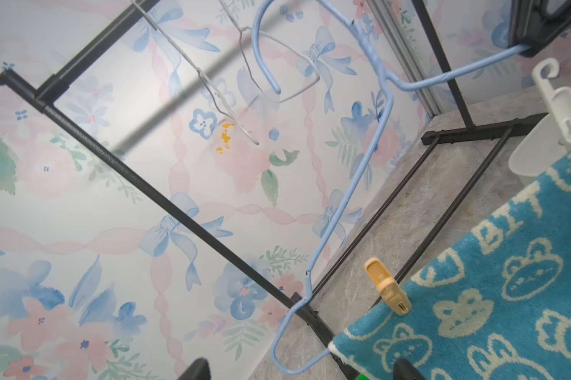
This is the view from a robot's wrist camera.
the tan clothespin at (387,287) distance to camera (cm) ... 17.7
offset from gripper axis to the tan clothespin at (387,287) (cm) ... right 5.6 / down 2.9
